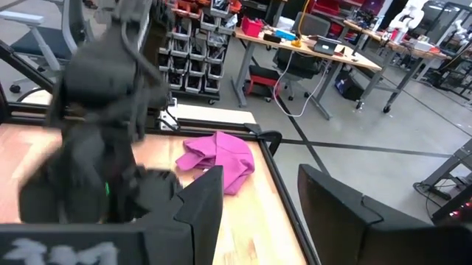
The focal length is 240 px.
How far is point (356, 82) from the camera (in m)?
3.78
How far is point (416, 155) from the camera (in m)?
2.95
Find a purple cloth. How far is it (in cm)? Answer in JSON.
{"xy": [220, 149], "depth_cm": 69.6}
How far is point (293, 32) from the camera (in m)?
2.69
